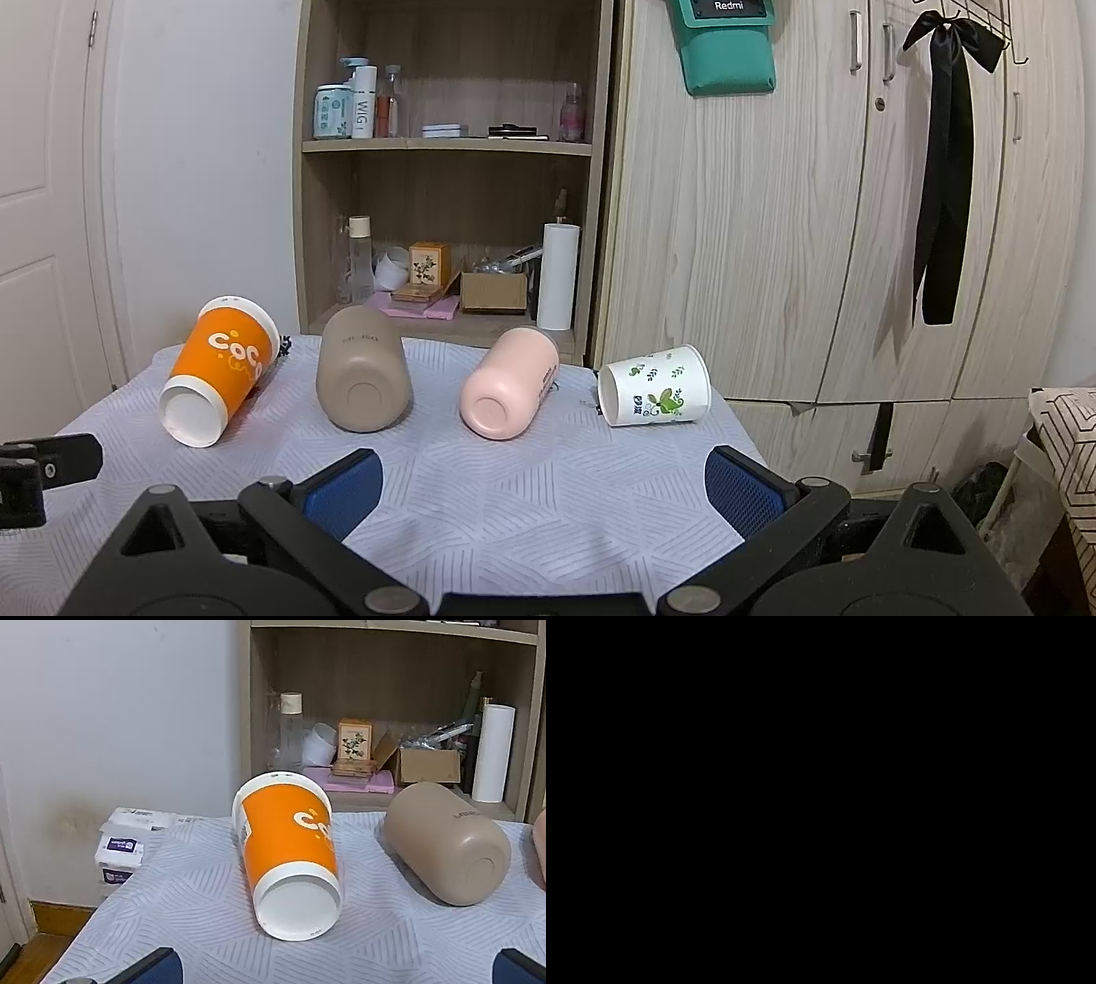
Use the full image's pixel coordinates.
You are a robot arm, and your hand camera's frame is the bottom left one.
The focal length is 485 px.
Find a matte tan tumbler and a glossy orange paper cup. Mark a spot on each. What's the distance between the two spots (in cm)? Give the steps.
Matte tan tumbler: at (447, 845), depth ~ 35.0 cm
Glossy orange paper cup: at (291, 854), depth ~ 31.9 cm
Offset in the image plane ~ 11.2 cm
Depth offset = 35.0 - 31.9 = 3.1 cm
Distance = sqrt(offset in the image plane**2 + depth offset**2) = sqrt(11.2**2 + 3.1**2) = 11.6 cm
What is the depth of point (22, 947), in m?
1.310
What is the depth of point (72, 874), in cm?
129.4
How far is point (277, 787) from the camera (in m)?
0.390
